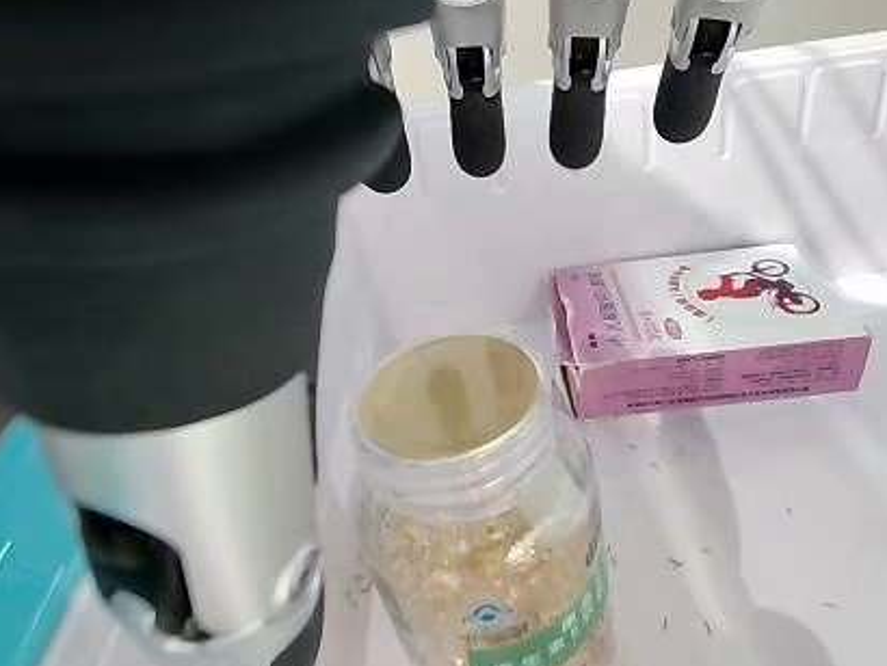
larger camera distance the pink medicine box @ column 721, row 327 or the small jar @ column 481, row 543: The pink medicine box
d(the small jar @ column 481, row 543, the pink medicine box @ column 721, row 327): 5.9 inches
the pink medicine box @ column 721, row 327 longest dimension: 4.4 inches
